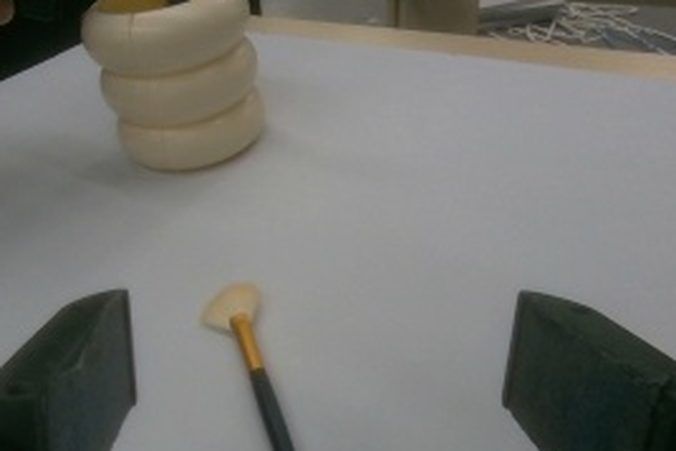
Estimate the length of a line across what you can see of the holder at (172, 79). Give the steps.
Actual size: about 9.7 cm
Edges: (101, 87), (256, 65)
Size in pixels = sqrt((256 - 101)^2 + (87 - 65)^2) = 157 px
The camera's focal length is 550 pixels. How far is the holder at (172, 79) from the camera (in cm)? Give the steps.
Distance = focal length * actual size / size in pixels = 550 * 9.7 / 157 = 34.0 cm
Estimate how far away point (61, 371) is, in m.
0.07
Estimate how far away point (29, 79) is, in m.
0.55
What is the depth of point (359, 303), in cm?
25.0
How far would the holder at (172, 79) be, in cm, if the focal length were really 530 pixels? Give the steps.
Distance = focal length * actual size / size in pixels = 530 * 9.7 / 157 = 32.7 cm
